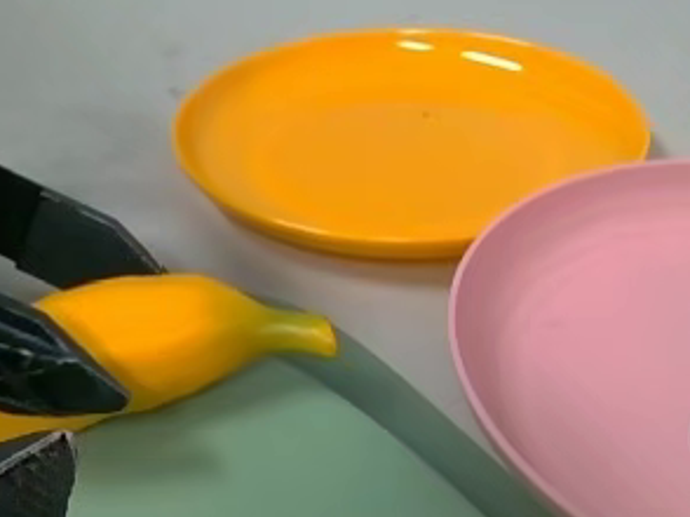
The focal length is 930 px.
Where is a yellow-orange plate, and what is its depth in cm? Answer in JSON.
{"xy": [407, 137], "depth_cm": 41.3}
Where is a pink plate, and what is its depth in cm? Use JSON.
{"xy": [644, 334], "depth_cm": 29.4}
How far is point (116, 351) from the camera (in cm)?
25.7
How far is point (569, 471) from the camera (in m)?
0.250
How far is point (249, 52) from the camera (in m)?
0.500
